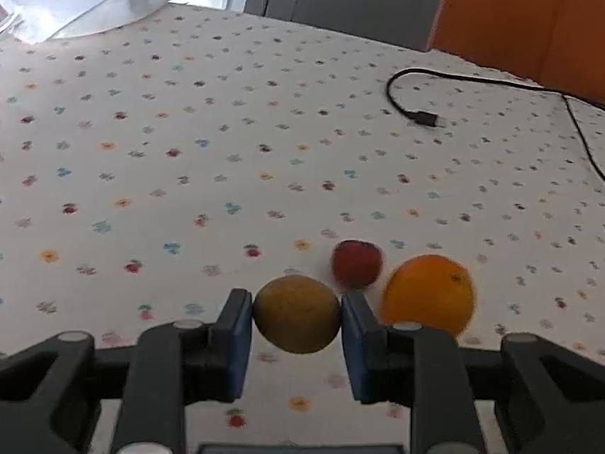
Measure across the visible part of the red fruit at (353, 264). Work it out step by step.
True size ≈ 2.4 cm
Edge pixels: (331, 264), (382, 264)
Apparent size = 382 - 331 = 51 px
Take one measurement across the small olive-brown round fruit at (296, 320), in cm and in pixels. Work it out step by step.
True size ≈ 2.2 cm
Edge pixels: (296, 275), (296, 353)
Apparent size = 353 - 275 = 78 px
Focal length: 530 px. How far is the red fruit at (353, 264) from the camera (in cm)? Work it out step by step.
Distance from the camera = focal length · true size / apparent size = 530 · 2.4 / 51 = 24.9 cm
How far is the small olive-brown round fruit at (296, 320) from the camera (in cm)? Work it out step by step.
Distance from the camera = focal length · true size / apparent size = 530 · 2.2 / 78 = 14.9 cm
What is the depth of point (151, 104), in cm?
32.4
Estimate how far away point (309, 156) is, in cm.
32.5
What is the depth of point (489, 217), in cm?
32.5
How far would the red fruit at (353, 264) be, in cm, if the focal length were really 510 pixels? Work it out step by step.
Distance from the camera = focal length · true size / apparent size = 510 · 2.4 / 51 = 24.0 cm
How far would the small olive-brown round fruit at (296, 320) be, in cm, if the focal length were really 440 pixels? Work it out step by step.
Distance from the camera = focal length · true size / apparent size = 440 · 2.2 / 78 = 12.4 cm
